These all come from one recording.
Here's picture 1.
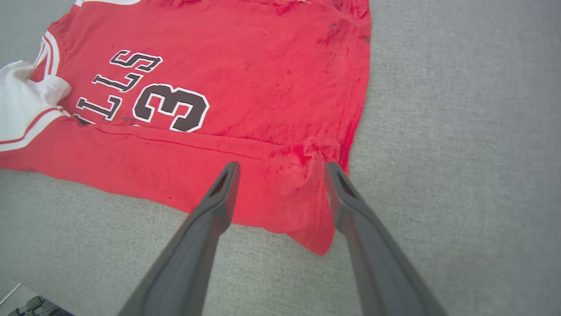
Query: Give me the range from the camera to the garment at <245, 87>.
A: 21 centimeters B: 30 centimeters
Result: A
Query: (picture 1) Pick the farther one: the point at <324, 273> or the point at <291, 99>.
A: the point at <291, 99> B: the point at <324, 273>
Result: A
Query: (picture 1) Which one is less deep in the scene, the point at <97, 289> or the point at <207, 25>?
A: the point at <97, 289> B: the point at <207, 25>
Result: A
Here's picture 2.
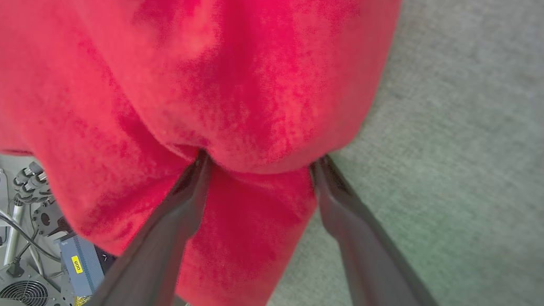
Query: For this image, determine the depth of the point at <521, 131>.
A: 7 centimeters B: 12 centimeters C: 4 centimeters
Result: A
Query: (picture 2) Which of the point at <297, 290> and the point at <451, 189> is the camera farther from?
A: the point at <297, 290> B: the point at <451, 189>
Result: A
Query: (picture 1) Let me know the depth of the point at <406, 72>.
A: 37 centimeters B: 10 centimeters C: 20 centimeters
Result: C
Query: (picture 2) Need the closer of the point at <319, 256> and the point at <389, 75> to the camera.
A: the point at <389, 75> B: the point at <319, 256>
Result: A
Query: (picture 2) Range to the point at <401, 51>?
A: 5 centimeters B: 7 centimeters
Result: B
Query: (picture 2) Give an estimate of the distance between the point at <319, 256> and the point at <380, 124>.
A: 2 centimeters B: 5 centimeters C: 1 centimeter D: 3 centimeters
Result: B
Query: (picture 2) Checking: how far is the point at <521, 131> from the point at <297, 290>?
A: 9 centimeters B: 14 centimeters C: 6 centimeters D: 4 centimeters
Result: A
